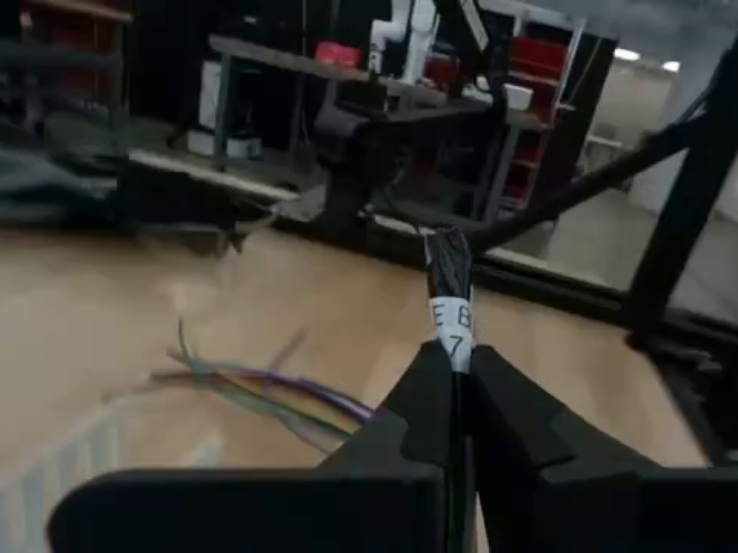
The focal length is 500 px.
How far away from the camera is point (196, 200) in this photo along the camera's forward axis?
508 mm

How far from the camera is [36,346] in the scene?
31.9cm

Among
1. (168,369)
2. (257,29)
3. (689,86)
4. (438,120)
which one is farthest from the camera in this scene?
(257,29)

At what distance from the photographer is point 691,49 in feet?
10.093

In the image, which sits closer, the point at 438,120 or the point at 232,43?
the point at 438,120

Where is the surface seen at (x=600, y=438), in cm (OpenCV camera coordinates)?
(3.1, 2.2, 6.3)

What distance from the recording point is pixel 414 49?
221.3cm

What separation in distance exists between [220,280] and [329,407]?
0.192m

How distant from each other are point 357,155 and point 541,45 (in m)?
3.104

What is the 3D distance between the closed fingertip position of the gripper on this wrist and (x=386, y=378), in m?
0.257

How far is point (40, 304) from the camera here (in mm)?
363

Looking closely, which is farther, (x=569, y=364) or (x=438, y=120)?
(x=438, y=120)

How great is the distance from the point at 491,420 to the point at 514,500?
1.3cm

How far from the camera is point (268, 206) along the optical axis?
617mm

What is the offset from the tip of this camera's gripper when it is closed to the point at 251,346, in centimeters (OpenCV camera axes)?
(-10.4, 3.0, 25.8)

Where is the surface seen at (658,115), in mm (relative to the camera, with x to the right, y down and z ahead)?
(1953, -1086, 3180)

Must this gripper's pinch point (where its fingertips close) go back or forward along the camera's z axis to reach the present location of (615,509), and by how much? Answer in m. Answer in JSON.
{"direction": "back", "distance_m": 0.067}

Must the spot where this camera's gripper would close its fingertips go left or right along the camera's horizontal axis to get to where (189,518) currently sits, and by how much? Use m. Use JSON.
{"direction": "left", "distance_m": 0.033}

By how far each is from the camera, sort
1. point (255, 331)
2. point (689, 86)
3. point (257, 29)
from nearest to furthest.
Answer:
point (255, 331)
point (689, 86)
point (257, 29)

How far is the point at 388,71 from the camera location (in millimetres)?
2285

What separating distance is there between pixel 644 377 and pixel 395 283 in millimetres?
259

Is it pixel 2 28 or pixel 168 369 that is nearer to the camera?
pixel 168 369

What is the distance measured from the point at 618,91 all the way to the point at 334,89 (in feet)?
6.548

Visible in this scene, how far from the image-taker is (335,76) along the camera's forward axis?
8.022 feet

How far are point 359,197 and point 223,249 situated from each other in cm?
16.4

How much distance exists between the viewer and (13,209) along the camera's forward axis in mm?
458

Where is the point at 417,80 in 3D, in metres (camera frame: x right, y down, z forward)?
(0.221, -0.886, 2.243)
